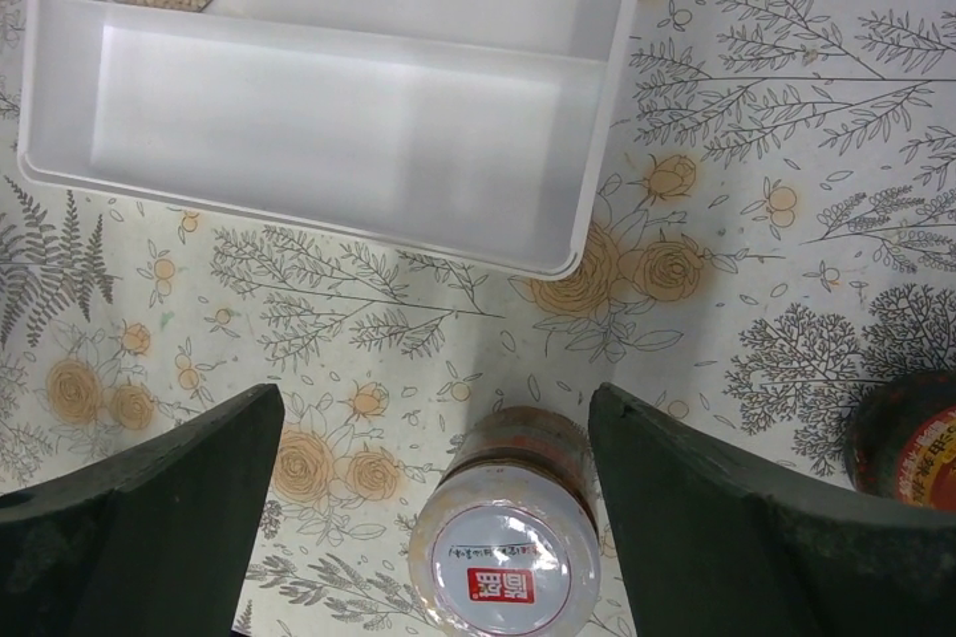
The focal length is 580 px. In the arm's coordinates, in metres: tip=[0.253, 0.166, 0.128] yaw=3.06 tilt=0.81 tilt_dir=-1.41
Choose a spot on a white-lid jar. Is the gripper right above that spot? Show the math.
White-lid jar: at (513, 551)
Where the gripper would land: (500, 339)
Gap right in the image ≈ 0.018 m
Gap up in the image ≈ -0.055 m
Image right, in the arm's axes = (cos(yaw), sin(yaw)) = (cos(3.06), sin(3.06)) = (-0.997, 0.082)
Image up, in the arm's axes = (-sin(yaw), cos(yaw)) = (-0.082, -0.997)
Move = gap right * image right + gap up * image up = 0.018 * (-0.997, 0.082) + (-0.055) * (-0.082, -0.997) = (-0.013, 0.056) m
Goal = tip + move = (0.253, 0.166) + (-0.013, 0.056) = (0.240, 0.222) m
Length of the move = sqrt((-0.013)^2 + 0.056^2) = 0.057 m
Lined up (within 0.02 m)? 0.057 >= 0.02, so no
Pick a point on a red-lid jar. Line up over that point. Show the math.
Red-lid jar: at (931, 446)
Where the gripper would land: (500, 339)
Gap right in the image ≈ 0.149 m
Gap up in the image ≈ -0.025 m
Image right, in the arm's axes = (cos(yaw), sin(yaw)) = (cos(3.06), sin(3.06)) = (-0.997, 0.082)
Image up, in the arm's axes = (-sin(yaw), cos(yaw)) = (-0.082, -0.997)
Move = gap right * image right + gap up * image up = 0.149 * (-0.997, 0.082) + (-0.025) * (-0.082, -0.997) = (-0.147, 0.037) m
Goal = tip + move = (0.253, 0.166) + (-0.147, 0.037) = (0.106, 0.203) m
Length of the move = sqrt((-0.147)^2 + 0.037^2) = 0.152 m
Lined up before the move (within 0.02 m)? 0.152 >= 0.02, so no
